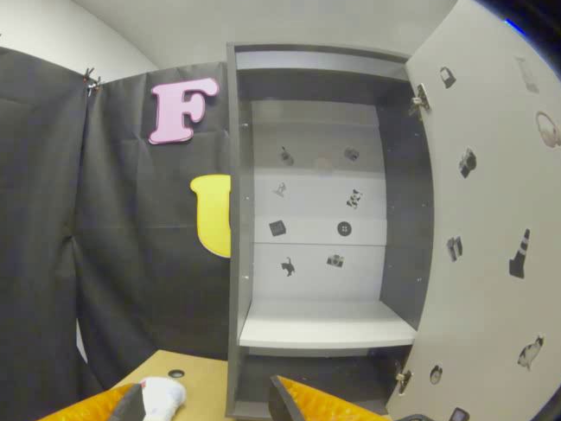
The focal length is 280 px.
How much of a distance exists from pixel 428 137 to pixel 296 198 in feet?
1.33

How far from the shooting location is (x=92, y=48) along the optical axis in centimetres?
139.5

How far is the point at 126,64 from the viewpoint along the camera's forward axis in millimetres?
1836

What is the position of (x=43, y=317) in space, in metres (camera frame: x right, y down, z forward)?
(-0.891, 0.456, 0.691)

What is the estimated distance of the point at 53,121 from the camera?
875mm

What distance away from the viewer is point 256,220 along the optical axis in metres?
0.76

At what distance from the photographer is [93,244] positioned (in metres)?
0.93

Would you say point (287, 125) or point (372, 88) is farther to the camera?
point (287, 125)

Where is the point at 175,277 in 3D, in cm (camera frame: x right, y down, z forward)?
(-37.7, 27.3, 91.7)

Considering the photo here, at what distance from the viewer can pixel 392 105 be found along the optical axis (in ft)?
2.11

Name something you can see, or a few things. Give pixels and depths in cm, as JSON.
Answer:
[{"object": "cabinet", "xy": [320, 234], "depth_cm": 75.1}]

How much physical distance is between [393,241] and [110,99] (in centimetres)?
131.7

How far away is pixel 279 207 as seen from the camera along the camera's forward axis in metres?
0.76

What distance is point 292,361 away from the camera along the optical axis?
679 mm

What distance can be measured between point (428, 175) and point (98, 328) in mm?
1313

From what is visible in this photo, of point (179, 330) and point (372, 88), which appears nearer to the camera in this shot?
point (372, 88)

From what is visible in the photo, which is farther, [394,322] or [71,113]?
[71,113]

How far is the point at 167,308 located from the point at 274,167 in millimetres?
700
